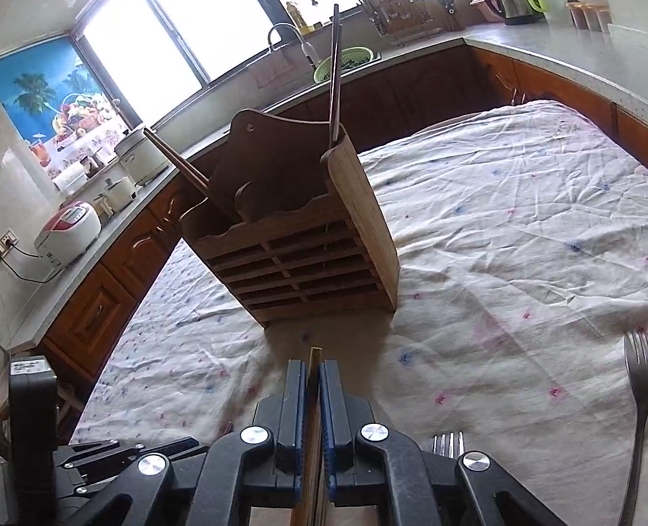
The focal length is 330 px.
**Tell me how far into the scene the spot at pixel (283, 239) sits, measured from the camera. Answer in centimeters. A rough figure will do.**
approx. 25 cm

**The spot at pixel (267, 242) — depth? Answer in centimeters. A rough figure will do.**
approx. 25 cm

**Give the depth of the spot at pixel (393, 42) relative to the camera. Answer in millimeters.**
approx. 1365 mm

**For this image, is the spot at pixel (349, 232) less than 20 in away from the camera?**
yes

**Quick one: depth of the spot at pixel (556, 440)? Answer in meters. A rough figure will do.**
approx. 0.13 m

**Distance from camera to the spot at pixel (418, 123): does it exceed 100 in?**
no

